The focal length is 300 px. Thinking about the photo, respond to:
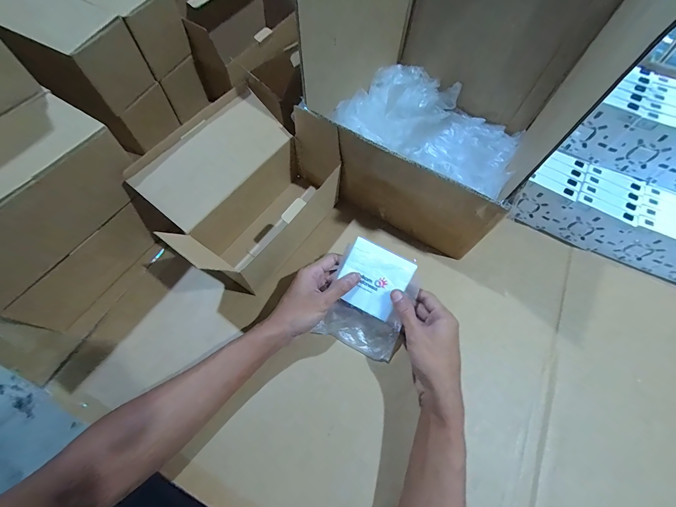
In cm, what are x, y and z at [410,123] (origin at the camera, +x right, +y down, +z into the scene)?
(11.8, -21.1, 48.7)

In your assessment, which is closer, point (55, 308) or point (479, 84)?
point (55, 308)

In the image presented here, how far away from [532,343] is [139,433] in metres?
0.51

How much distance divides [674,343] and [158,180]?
0.77 meters

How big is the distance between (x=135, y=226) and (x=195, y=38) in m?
0.34

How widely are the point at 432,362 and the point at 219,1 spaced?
64.7 centimetres

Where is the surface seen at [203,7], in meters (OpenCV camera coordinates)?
(-0.216, -0.393, 0.479)

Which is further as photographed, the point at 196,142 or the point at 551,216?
the point at 551,216

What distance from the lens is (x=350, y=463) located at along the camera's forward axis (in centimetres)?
36.3

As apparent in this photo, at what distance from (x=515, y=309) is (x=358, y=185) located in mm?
301

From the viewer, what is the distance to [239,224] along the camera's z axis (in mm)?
463

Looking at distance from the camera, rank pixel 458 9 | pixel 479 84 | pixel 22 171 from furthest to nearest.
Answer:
pixel 479 84
pixel 458 9
pixel 22 171

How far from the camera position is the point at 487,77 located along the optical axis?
531mm

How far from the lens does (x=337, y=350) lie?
415mm

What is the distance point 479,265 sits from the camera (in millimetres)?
486

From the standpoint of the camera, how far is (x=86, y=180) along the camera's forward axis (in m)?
0.33

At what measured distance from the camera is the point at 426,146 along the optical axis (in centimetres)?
48.8

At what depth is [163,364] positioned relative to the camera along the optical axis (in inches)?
16.46

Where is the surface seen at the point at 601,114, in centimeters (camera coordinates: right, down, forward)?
(36.9, -19.4, 42.1)

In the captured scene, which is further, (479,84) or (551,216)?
(479,84)

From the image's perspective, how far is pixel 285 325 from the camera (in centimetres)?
36.5

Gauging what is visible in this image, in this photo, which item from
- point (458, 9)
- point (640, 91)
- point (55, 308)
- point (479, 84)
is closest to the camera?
point (55, 308)

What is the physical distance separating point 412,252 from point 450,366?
0.674ft
